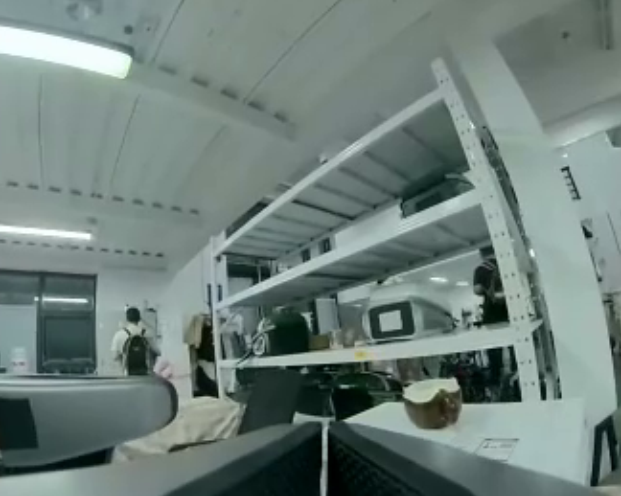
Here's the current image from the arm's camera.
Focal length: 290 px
Query: At what distance from the camera does the cup at pixel (432,403) appear? In centimetres, please. Tell me briefly.
Result: Close to 37 centimeters.
Query: What distance is pixel (572,282) from the camera at? In centimetres, please. Tell me briefly.
Result: The depth is 83 centimeters.
Query: ok so pixel (506,293) and pixel (370,259), which one is further away from the camera in this shot
Tell me briefly.
Result: Looks like pixel (370,259).
Query: between pixel (184,364) and pixel (215,303) which is further from camera
Tell me briefly.
Result: My answer is pixel (184,364).
